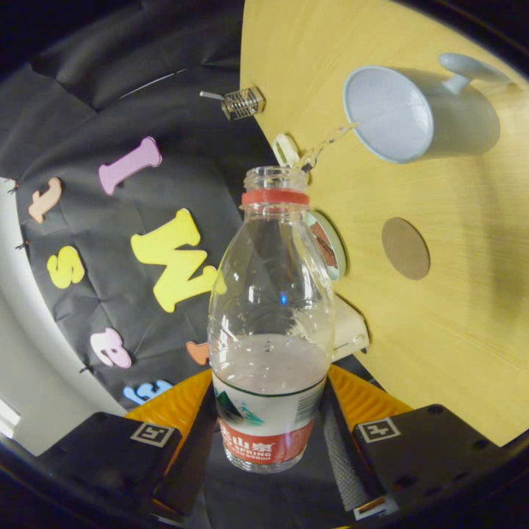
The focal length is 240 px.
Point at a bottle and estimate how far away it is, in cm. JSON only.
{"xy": [270, 328], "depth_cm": 9.0}
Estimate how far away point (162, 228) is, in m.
0.813
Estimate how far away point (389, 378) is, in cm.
58.1
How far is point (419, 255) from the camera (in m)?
0.307
